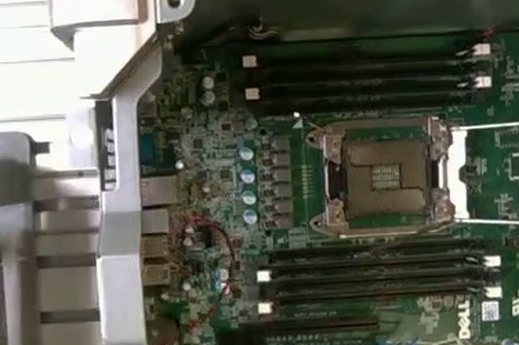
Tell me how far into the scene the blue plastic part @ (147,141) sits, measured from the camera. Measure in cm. roughly 35.3 cm
